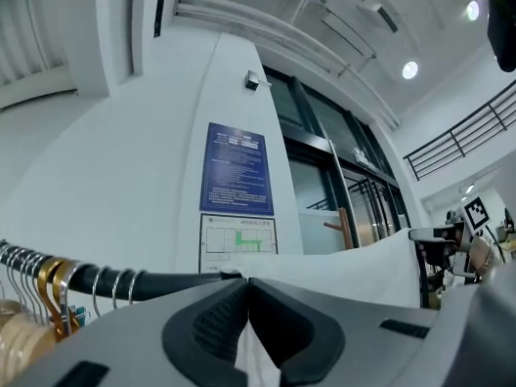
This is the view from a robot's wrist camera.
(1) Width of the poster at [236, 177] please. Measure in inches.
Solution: Approximately 11.4 inches.
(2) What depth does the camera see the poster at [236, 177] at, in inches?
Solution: I'd say 23.8 inches.
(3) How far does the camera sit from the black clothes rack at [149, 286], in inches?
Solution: Somewhere near 3.7 inches.
